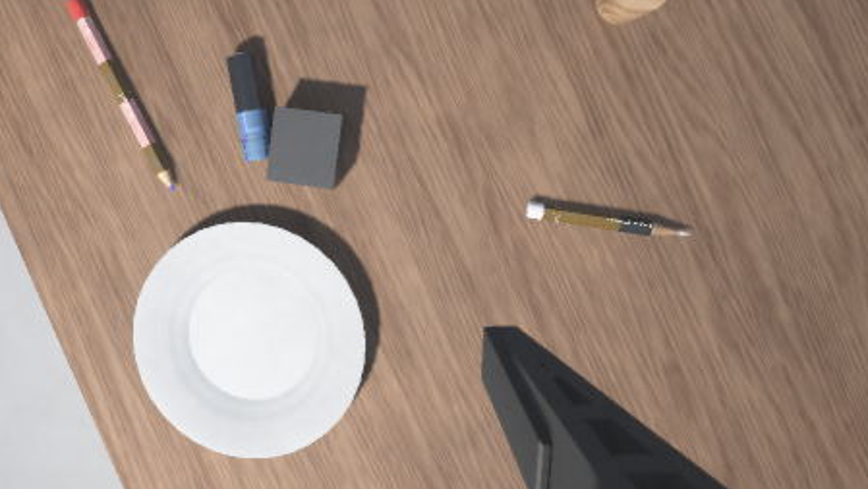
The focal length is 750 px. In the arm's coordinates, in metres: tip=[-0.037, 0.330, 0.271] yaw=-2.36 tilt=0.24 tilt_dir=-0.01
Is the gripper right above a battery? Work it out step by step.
Battery: at (250, 105)
Spot straight below the gripper: (377, 188)
Gap right in the image ~ -0.076 m
Gap up in the image ~ 0.050 m
Image right, in the arm's axes = (cos(yaw), sin(yaw)) = (cos(-2.36), sin(-2.36)) = (-0.710, -0.704)
Image up, in the arm's axes = (-sin(yaw), cos(yaw)) = (0.704, -0.710)
Move = gap right * image right + gap up * image up = -0.076 * (-0.710, -0.704) + 0.050 * (0.704, -0.710) = (0.089, 0.018) m
Goal = tip + move = (-0.037, 0.330) + (0.089, 0.018) = (0.052, 0.348) m
Length of the move = sqrt(0.089**2 + 0.018**2) = 0.091 m
Lined up (within 0.02 m)? 0.091 >= 0.02, so no
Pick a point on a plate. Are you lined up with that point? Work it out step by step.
Plate: at (248, 341)
Spot straight below the gripper: (377, 188)
Gap right in the image ~ -0.081 m
Gap up in the image ~ -0.099 m
Image right, in the arm's axes = (cos(yaw), sin(yaw)) = (cos(-2.36), sin(-2.36)) = (-0.710, -0.704)
Image up, in the arm's axes = (-sin(yaw), cos(yaw)) = (0.704, -0.710)
Move = gap right * image right + gap up * image up = -0.081 * (-0.710, -0.704) + (-0.099) * (0.704, -0.710) = (-0.012, 0.127) m
Goal = tip + move = (-0.037, 0.330) + (-0.012, 0.127) = (-0.049, 0.457) m
Length of the move = sqrt((-0.012)**2 + 0.127**2) = 0.128 m
Lined up (within 0.02 m)? 0.128 >= 0.02, so no
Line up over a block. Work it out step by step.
Block: at (306, 147)
Spot straight below the gripper: (377, 188)
Gap right in the image ~ -0.040 m
Gap up in the image ~ 0.025 m
Image right, in the arm's axes = (cos(yaw), sin(yaw)) = (cos(-2.36), sin(-2.36)) = (-0.710, -0.704)
Image up, in the arm's axes = (-sin(yaw), cos(yaw)) = (0.704, -0.710)
Move = gap right * image right + gap up * image up = -0.040 * (-0.710, -0.704) + 0.025 * (0.704, -0.710) = (0.046, 0.010) m
Goal = tip + move = (-0.037, 0.330) + (0.046, 0.010) = (0.009, 0.340) m
Length of the move = sqrt(0.046**2 + 0.010**2) = 0.047 m
Lined up before the move (within 0.02 m)? 0.047 >= 0.02, so no
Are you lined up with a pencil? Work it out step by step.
Pencil: at (600, 221)
Spot straight below the gripper: (377, 188)
Gap right in the image ~ 0.129 m
Gap up in the image ~ -0.016 m
Image right, in the arm's axes = (cos(yaw), sin(yaw)) = (cos(-2.36), sin(-2.36)) = (-0.710, -0.704)
Image up, in the arm's axes = (-sin(yaw), cos(yaw)) = (0.704, -0.710)
Move = gap right * image right + gap up * image up = 0.129 * (-0.710, -0.704) + (-0.016) * (0.704, -0.710) = (-0.103, -0.079) m
Goal = tip + move = (-0.037, 0.330) + (-0.103, -0.079) = (-0.140, 0.251) m
Length of the move = sqrt((-0.103)**2 + (-0.079)**2) = 0.130 m
Lined up (within 0.02 m)? 0.130 >= 0.02, so no
